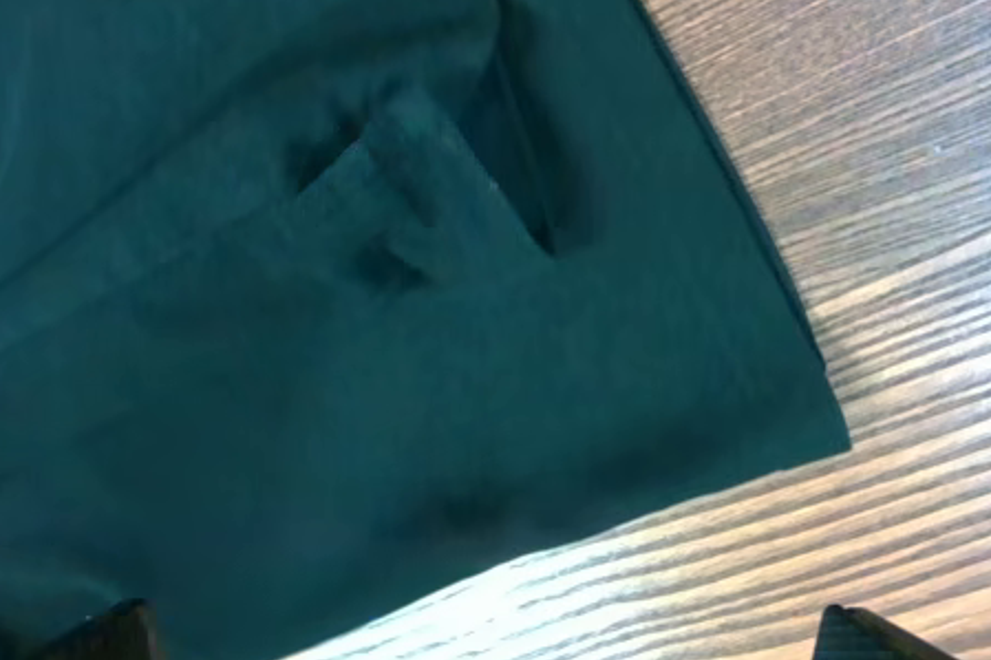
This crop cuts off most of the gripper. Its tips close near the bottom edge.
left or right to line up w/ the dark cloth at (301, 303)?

Left!

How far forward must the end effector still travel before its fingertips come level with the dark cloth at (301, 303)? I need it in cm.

Around 14.5 centimetres forward.

